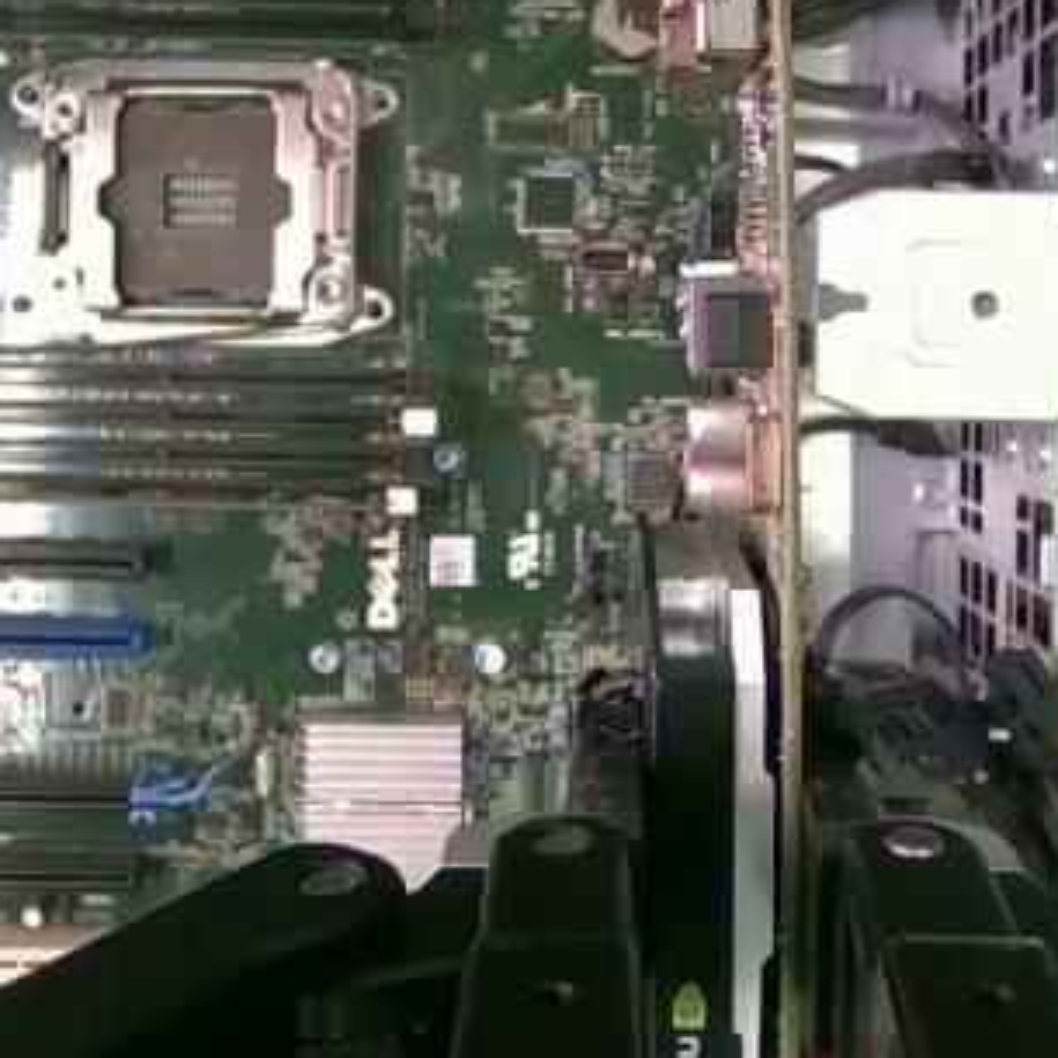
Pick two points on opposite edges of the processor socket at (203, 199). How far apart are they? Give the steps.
True span ≈ 8.1 cm
Endpoints: (51, 196), (356, 203)
Span in pixels = √((356 − 51)² + (203 − 196)²) = 305 px
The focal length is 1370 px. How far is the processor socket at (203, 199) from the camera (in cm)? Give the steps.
Depth = focal length × true span ÷ span in pixels = 1370 × 8.1 ÷ 305 = 36.4 cm
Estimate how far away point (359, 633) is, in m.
0.36
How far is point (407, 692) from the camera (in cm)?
36.2
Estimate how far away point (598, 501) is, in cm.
36.6
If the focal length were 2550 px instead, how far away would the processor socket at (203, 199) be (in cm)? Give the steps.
Depth = focal length × true span ÷ span in pixels = 2550 × 8.1 ÷ 305 = 67.7 cm
